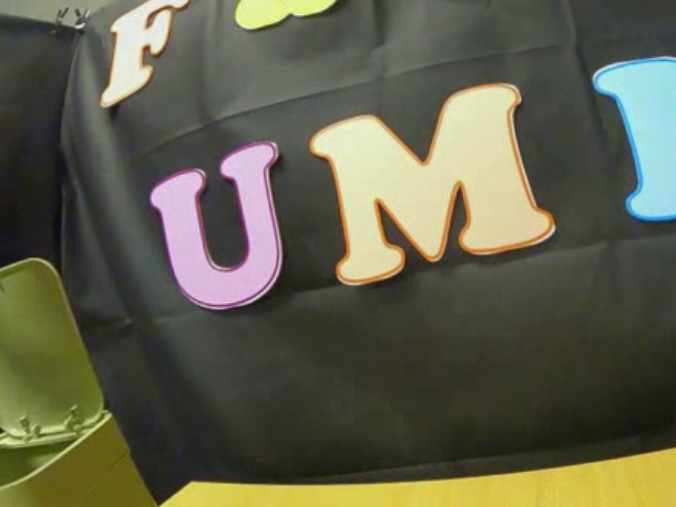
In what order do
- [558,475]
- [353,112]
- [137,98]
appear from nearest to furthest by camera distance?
[558,475] → [353,112] → [137,98]

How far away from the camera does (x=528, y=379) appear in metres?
0.761

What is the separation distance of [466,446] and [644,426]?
0.321 m

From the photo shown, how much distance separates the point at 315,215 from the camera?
0.928 m

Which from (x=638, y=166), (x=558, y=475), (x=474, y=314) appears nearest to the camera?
(x=558, y=475)

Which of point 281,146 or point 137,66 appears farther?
point 137,66

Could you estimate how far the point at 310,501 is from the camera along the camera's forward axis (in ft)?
2.338

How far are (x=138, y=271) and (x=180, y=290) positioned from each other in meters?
0.148

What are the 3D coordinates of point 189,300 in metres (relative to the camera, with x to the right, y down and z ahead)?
(-0.323, 0.099, 1.056)

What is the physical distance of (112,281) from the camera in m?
1.175

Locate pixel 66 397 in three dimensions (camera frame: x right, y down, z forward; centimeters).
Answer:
(-31.1, 15.1, 47.8)

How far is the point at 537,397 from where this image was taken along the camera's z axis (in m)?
0.756

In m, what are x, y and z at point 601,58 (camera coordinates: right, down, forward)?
(0.398, -0.393, 0.710)

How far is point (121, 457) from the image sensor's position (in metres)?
0.472

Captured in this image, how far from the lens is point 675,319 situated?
652 mm

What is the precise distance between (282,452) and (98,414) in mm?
564

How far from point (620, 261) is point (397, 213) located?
1.234 feet

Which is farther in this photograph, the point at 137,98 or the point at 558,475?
the point at 137,98

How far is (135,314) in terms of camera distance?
113.4cm

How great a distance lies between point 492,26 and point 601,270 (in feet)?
1.740

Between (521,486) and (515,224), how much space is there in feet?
1.498

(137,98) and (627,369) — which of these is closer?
(627,369)

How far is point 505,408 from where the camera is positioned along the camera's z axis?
30.67 inches
